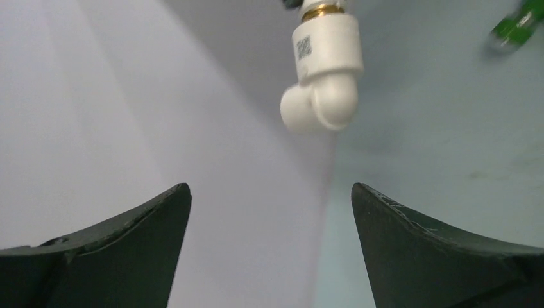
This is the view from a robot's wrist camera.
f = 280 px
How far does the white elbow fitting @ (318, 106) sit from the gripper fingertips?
5.1 cm
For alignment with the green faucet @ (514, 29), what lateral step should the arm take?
Right: 29.4 cm
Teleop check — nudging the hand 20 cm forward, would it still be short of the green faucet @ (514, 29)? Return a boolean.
True
